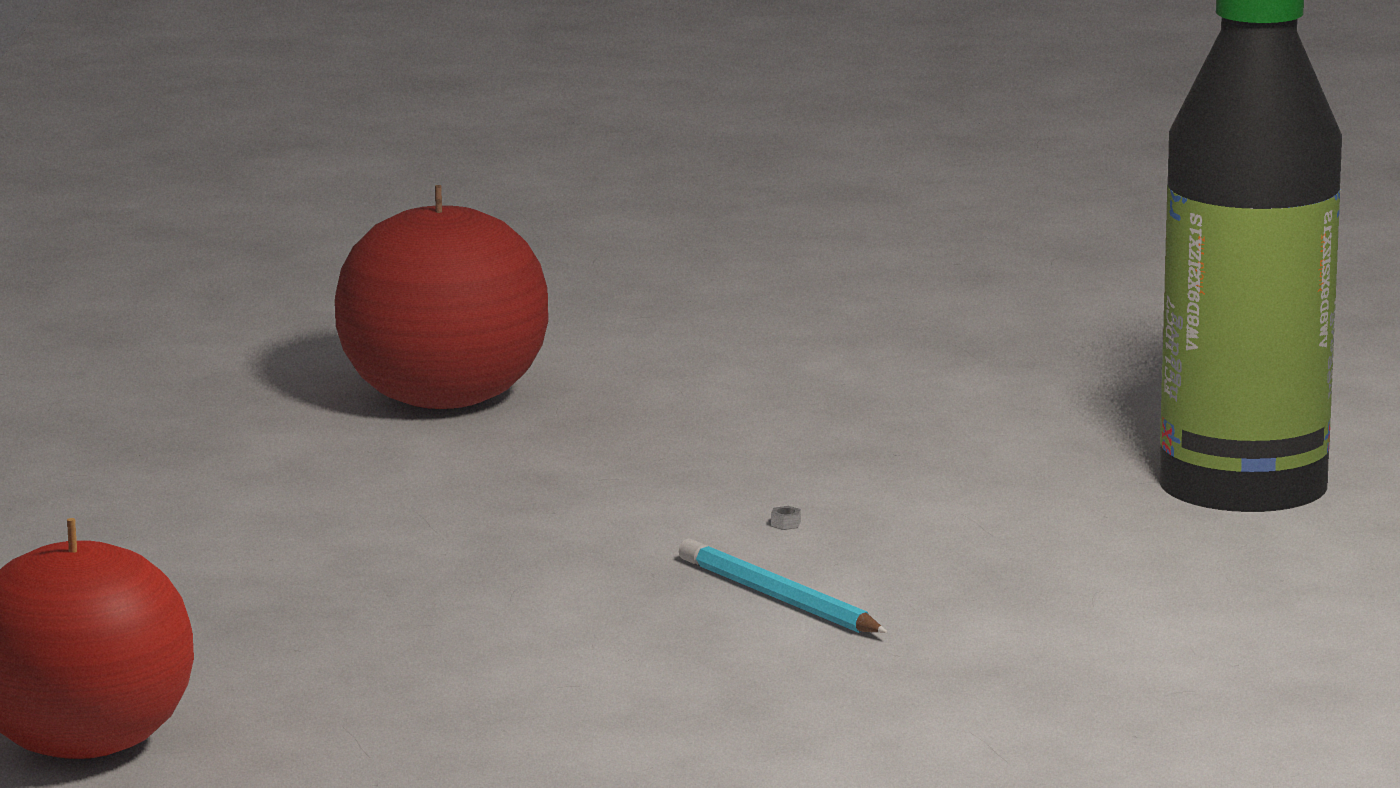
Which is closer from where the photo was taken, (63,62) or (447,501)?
(447,501)

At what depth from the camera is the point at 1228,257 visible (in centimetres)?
140.4

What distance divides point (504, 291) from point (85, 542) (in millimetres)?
310

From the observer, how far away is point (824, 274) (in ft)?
5.602

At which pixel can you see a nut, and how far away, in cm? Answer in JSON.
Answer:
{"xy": [785, 517], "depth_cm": 141.7}

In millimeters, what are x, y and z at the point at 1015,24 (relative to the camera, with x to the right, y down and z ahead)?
(164, -192, 2128)

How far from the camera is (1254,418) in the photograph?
142.0 cm

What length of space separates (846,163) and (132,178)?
0.326m

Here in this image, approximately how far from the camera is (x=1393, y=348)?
160.5 cm

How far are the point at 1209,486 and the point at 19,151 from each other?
0.701m

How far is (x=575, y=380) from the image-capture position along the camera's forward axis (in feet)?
5.175

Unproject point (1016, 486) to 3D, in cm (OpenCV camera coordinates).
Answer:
(11.3, 3.3, 145.9)

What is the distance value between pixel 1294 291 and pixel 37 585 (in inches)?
17.95

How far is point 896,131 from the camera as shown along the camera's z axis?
1.926 meters

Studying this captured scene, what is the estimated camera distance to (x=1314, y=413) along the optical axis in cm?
142.9

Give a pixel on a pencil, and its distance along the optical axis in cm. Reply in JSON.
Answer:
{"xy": [779, 587], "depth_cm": 135.2}

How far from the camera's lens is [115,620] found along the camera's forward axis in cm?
120.8

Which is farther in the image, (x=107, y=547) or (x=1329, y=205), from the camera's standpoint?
(x=1329, y=205)

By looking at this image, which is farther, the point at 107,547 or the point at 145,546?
the point at 145,546
